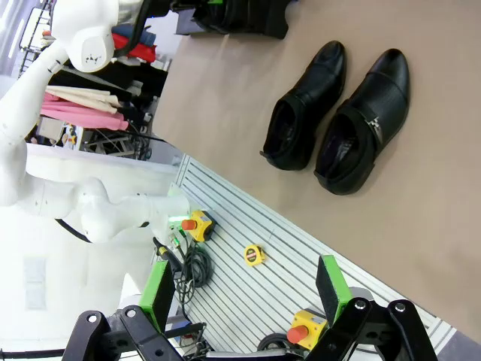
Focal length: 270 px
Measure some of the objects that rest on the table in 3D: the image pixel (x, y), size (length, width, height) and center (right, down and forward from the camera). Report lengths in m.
1. black leather shoe: [366, 122]; [0.263, 0.081, 0.096]; [0.210, -0.100, 0.392] m
2. black leather shoe: [289, 144]; [0.264, 0.065, 0.099]; [0.128, -0.146, 0.475] m

